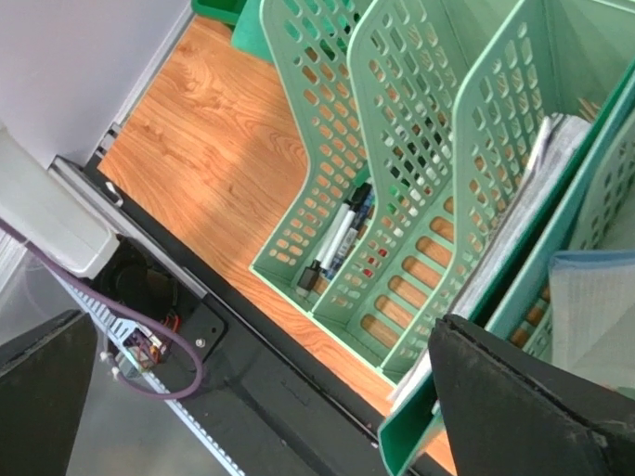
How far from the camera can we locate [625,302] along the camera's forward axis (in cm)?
35.1

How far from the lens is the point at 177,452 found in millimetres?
657

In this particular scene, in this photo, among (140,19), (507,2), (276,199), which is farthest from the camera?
(140,19)

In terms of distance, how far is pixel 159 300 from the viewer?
2.199 feet

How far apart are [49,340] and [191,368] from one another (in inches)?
22.95

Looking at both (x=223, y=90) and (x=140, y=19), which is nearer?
(x=223, y=90)

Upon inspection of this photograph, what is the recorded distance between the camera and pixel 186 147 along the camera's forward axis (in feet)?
2.521

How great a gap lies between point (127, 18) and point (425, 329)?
1.949 ft

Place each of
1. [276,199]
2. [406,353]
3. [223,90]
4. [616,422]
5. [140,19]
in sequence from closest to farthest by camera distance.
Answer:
[616,422] < [406,353] < [276,199] < [223,90] < [140,19]

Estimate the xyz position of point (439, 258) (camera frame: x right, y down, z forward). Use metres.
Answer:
(0.116, 0.020, 0.591)

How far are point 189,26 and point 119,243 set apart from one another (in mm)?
376

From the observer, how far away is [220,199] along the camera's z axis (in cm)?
72.5

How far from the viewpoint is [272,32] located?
1.424ft

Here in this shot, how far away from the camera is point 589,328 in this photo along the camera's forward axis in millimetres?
382

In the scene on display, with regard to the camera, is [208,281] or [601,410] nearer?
[601,410]

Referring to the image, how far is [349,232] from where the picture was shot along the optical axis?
24.69 inches

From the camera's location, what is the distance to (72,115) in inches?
32.55

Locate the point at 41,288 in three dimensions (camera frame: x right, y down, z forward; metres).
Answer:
(-0.394, 0.071, 0.815)

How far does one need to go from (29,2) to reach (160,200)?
0.286 m

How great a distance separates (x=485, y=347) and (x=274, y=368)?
0.542 metres

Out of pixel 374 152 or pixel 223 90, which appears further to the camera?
pixel 223 90

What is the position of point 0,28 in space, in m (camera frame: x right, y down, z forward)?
(-0.382, -0.253, 0.687)

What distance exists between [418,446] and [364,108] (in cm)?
24.1
